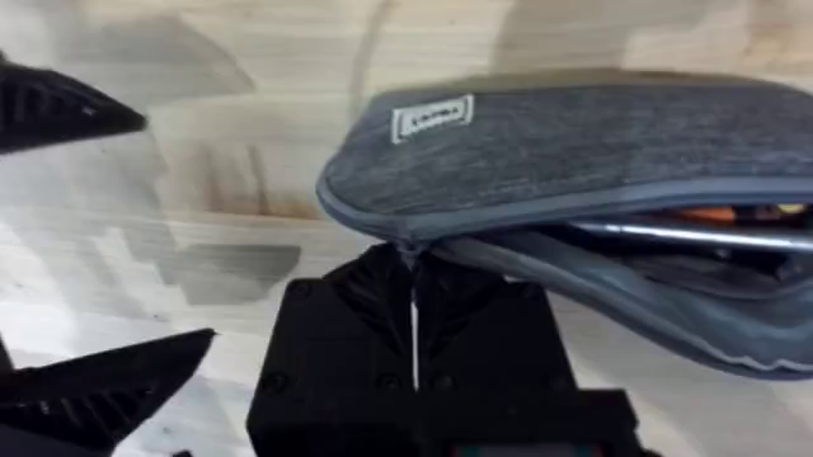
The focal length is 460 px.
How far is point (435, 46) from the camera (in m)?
0.236
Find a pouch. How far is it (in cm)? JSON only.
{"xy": [466, 169], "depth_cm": 17.2}
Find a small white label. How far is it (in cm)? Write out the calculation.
Position in the image: (419, 118)
Edges: (391, 127), (472, 111)
Span in pixels = sqrt((472 - 391)^2 + (127 - 111)^2) = 83 px
True span: about 3.7 cm
Distance = focal length * true span / span in pixels = 460 * 3.7 / 83 = 20.5 cm
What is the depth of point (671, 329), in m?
0.170
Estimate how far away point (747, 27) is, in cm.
20.6
